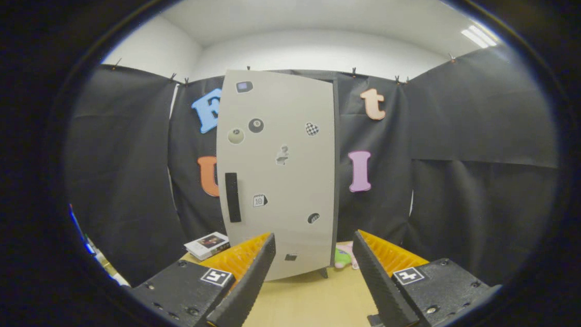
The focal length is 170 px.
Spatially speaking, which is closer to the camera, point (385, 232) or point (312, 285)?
point (312, 285)

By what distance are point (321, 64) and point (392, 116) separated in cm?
74.8

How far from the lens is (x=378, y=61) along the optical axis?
1.114 m

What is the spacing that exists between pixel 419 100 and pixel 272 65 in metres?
1.203

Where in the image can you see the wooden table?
[309,304]

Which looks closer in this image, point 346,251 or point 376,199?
point 346,251

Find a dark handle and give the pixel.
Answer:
[232,197]

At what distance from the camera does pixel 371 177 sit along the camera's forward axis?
1.119 meters

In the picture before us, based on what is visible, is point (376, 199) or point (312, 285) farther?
point (376, 199)

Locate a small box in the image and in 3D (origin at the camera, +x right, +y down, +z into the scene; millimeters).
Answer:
[207, 244], at (-462, 486, 736)

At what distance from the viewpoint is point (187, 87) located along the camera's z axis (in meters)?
1.070

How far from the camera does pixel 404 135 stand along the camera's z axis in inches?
43.25

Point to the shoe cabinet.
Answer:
[278,172]

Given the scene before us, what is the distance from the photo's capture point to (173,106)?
1.030m

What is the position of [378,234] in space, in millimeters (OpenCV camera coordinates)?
(708, 655, 1129)

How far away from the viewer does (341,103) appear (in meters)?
1.123

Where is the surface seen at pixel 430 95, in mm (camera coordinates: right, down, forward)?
(980, -593, 812)

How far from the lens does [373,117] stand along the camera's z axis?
1105 mm

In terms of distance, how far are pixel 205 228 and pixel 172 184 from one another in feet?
1.439

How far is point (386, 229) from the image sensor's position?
1119mm

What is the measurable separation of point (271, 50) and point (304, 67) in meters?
0.394
